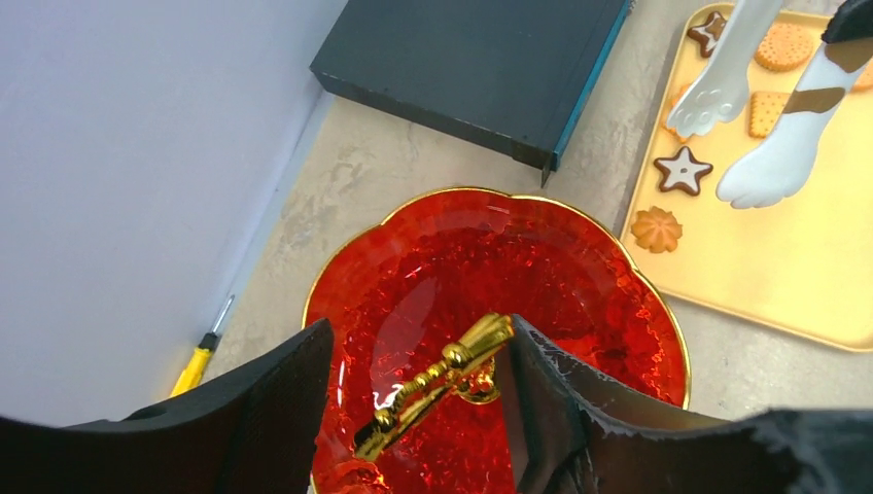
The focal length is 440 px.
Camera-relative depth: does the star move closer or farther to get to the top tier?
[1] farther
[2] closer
2
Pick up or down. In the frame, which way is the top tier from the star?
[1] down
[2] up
1
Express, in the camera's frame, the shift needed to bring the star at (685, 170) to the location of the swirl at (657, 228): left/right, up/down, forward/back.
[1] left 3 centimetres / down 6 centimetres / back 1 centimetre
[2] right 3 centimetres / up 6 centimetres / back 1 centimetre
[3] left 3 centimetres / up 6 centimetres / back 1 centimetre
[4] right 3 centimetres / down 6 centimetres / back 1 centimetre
1
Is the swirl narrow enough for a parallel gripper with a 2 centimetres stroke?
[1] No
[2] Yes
1
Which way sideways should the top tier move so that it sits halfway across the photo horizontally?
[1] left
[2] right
1
